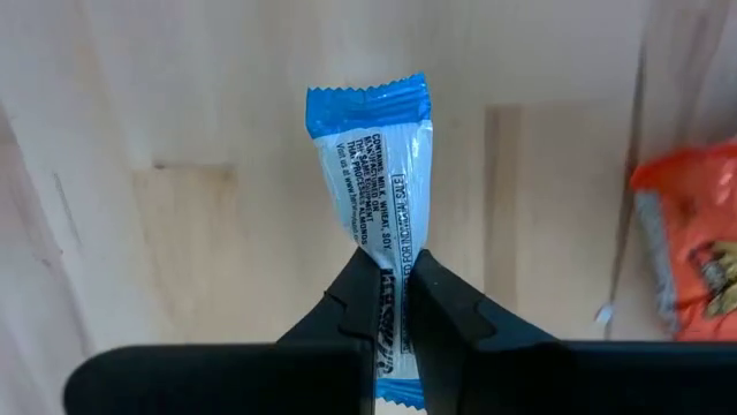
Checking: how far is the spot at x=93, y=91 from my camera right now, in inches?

5.3 in.

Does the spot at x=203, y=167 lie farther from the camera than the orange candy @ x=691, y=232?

Yes.

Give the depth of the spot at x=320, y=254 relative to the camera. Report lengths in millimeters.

143 mm.

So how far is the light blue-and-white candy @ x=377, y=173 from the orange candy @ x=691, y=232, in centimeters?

9.2 cm.

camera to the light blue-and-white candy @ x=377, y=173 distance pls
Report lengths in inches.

3.6 in.

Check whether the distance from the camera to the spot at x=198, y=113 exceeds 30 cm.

No.

